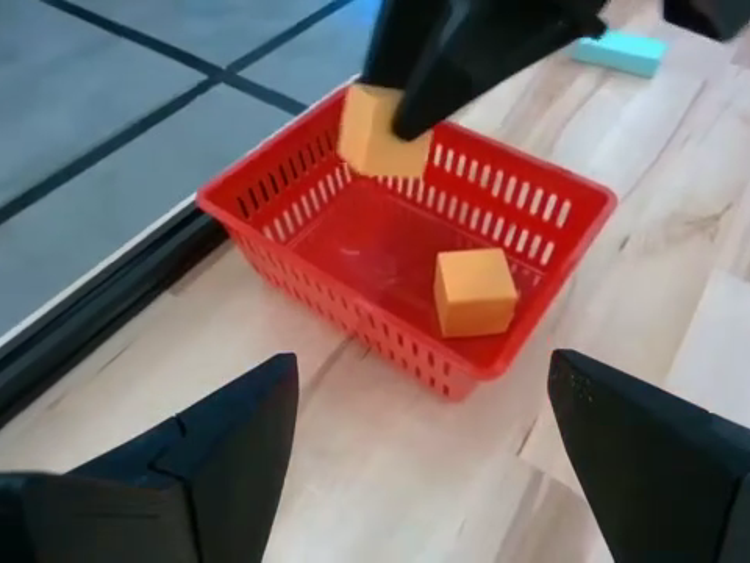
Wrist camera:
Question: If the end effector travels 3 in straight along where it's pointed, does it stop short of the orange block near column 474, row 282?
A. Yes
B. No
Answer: A.

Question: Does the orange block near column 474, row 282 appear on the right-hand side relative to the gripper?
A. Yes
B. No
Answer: A.

